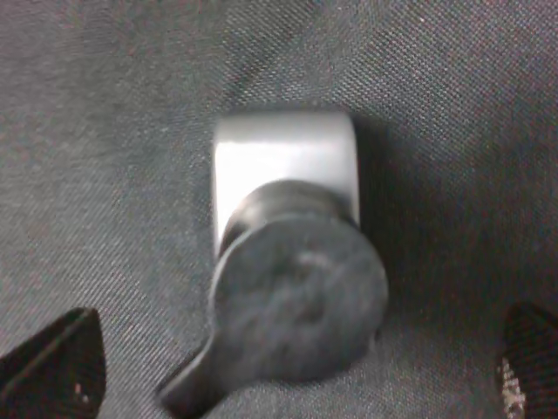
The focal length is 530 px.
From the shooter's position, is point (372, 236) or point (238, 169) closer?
point (238, 169)

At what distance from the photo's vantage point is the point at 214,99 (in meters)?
0.216

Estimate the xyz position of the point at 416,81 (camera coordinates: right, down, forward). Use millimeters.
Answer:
(56, -51, 218)

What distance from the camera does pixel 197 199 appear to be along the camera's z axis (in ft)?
0.734

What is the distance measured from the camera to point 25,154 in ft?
0.715

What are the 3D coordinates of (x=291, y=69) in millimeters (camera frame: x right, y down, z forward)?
(5, -55, 215)

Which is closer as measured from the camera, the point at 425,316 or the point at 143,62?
the point at 143,62

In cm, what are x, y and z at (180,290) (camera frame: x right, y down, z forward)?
(-4.3, 3.6, 23.1)

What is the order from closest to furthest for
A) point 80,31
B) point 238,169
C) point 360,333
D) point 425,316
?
point 360,333, point 238,169, point 80,31, point 425,316

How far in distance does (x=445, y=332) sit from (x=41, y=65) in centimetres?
20.4

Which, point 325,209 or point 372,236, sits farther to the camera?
point 372,236

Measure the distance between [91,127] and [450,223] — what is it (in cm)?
15.5

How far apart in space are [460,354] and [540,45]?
0.136m

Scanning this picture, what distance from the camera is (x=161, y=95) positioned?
21.6 centimetres

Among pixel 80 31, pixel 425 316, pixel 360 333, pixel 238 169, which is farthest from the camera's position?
pixel 425 316

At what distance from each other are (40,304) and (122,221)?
51mm

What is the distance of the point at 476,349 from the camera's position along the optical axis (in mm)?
241

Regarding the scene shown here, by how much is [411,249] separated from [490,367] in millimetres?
68

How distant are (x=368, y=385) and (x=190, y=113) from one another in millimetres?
144

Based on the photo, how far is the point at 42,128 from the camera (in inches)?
8.52

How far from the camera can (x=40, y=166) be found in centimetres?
21.9

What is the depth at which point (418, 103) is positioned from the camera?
21.9 centimetres

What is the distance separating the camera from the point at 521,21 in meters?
0.214
